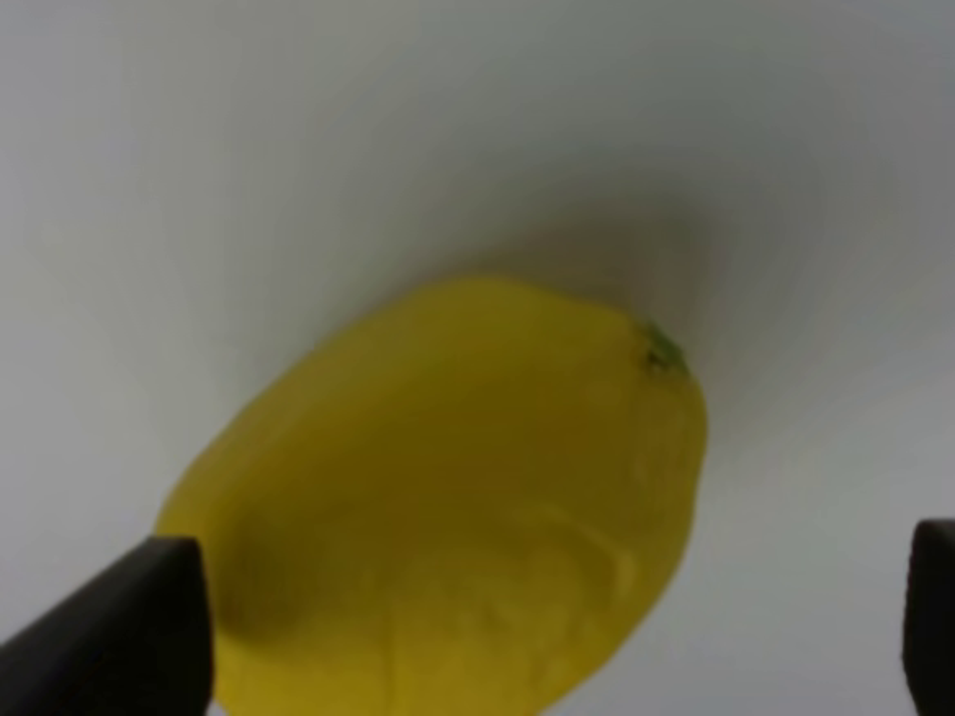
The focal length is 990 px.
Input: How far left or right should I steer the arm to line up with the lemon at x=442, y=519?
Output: left 0.5 in
